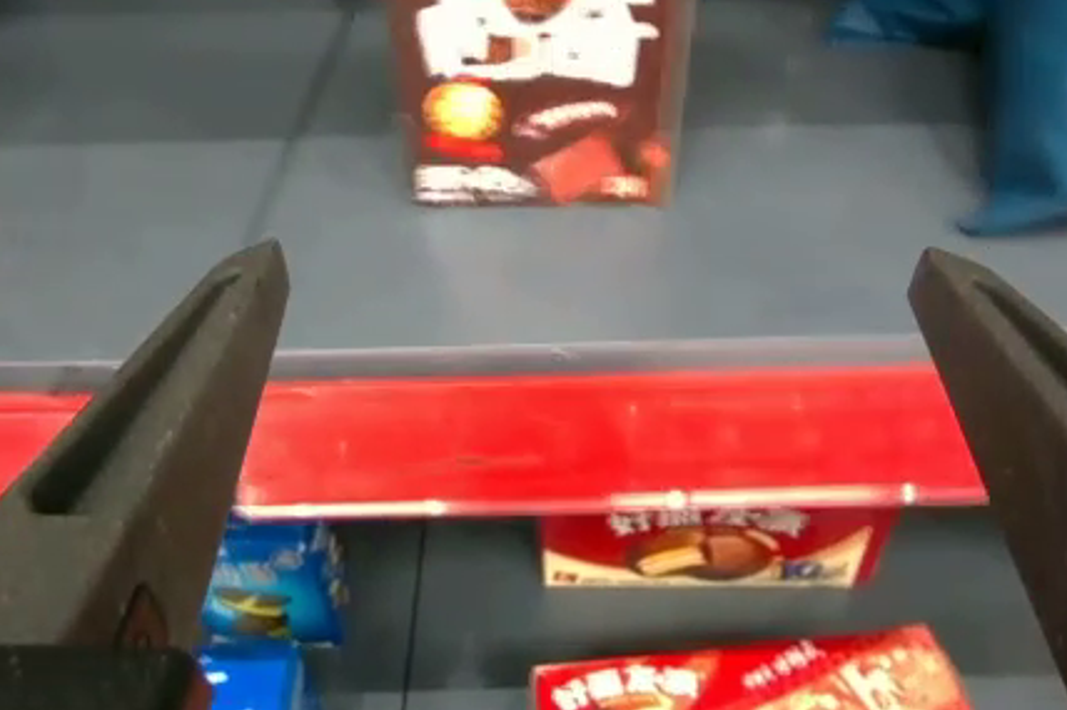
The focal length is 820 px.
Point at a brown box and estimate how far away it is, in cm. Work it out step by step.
Position in the image: (539, 21)
Endpoints: (392, 27), (689, 27)
Span in pixels = 689 - 392 = 297 px
Real span ~ 9.0 cm
Distance = focal length * real span / span in pixels = 820 * 9.0 / 297 = 24.8 cm
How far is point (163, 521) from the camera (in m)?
0.081
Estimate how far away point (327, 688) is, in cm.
53.9
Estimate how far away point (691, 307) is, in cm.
24.2
